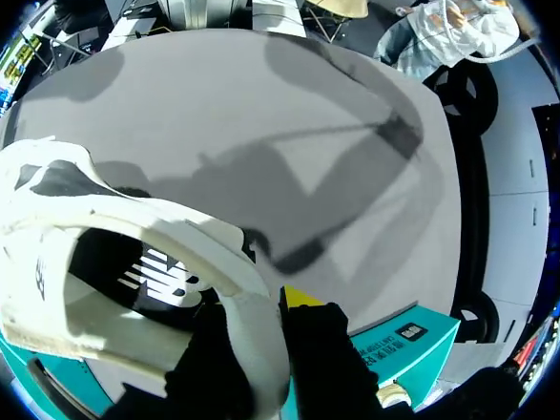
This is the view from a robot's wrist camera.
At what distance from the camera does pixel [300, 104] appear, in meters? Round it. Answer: 0.30 m
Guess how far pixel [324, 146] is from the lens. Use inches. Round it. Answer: 12 in
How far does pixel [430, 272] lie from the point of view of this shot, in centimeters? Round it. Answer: 39 cm
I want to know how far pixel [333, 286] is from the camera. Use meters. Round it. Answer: 0.31 m
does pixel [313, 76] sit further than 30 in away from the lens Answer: no
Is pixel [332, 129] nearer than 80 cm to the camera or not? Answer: yes
